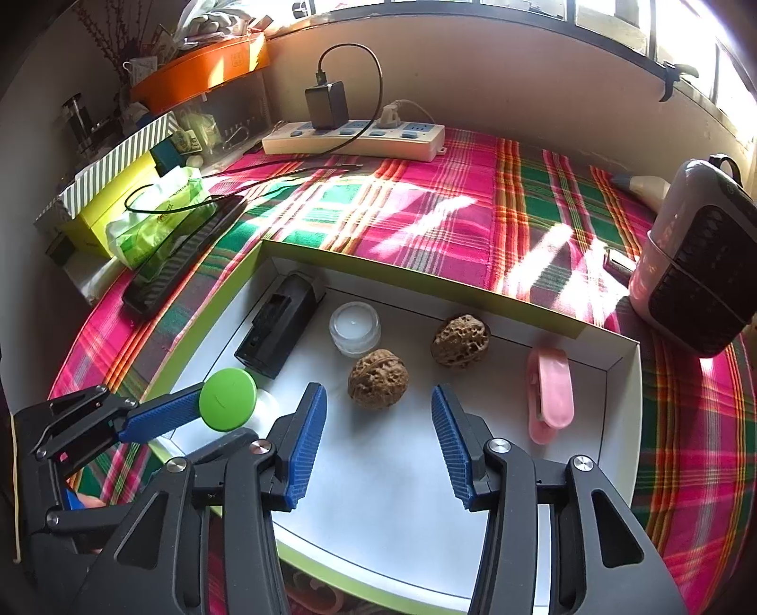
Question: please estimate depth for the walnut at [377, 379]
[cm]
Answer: Estimated at 12.9 centimetres.

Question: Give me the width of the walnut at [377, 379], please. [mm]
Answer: Somewhere near 27 millimetres.

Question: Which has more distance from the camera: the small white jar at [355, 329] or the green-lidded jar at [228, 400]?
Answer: The small white jar, by depth.

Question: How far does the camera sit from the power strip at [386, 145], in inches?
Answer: Its depth is about 11.5 inches.

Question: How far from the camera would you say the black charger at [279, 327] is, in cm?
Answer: Somewhere near 15.6 centimetres.

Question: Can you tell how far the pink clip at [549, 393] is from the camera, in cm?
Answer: Its depth is about 11.4 centimetres.

